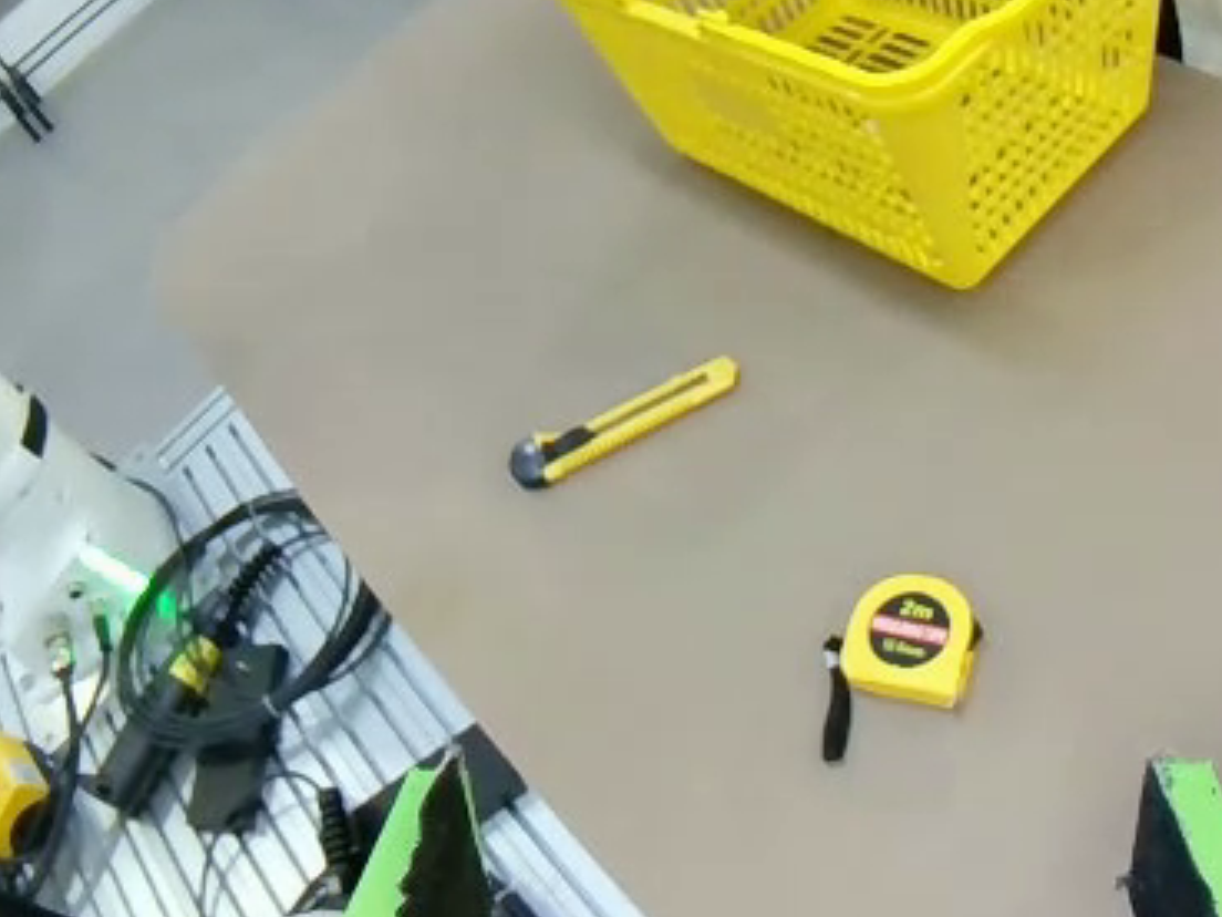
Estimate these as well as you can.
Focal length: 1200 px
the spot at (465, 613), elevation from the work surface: 0.0 cm
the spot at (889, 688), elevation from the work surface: 1.6 cm
